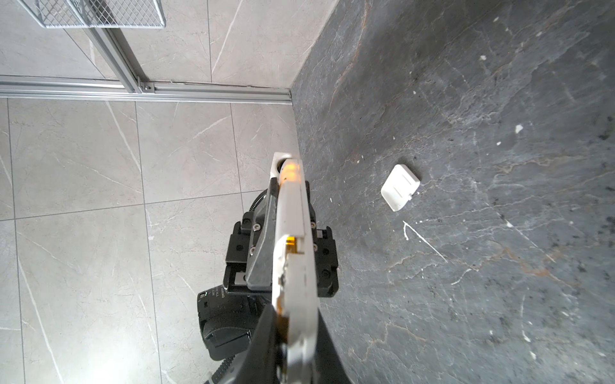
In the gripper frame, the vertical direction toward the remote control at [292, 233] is up.
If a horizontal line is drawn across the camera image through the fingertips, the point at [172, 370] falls below it.
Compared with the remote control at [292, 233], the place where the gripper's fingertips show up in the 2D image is lower.
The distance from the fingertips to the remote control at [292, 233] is 34mm.
